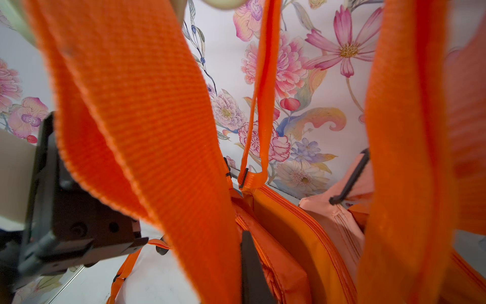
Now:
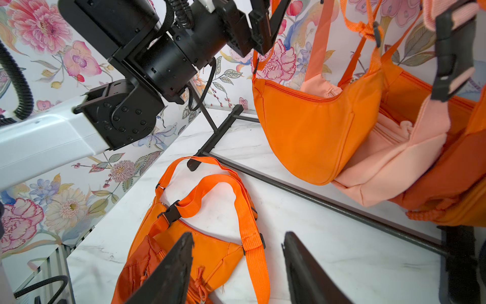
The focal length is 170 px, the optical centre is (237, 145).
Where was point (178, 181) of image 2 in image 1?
[144, 267]
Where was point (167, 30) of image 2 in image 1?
moved
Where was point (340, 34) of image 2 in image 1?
[345, 144]
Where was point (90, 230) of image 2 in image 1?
out of view
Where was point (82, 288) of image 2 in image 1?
out of view
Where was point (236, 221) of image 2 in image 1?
out of view
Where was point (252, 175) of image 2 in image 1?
hidden
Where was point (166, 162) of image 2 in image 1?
hidden
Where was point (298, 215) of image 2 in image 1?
out of view
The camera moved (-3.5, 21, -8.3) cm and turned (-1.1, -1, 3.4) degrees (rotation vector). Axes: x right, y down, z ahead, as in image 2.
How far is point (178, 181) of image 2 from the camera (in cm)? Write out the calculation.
Match in image 1: (144, 267)
Lens distortion: small, but non-square pixels can throw off triangulation
Estimated depth ≈ 56.5 cm
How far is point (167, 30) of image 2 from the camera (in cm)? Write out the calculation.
Match in image 1: it moved, so can't triangulate
Estimated depth ≈ 18.4 cm
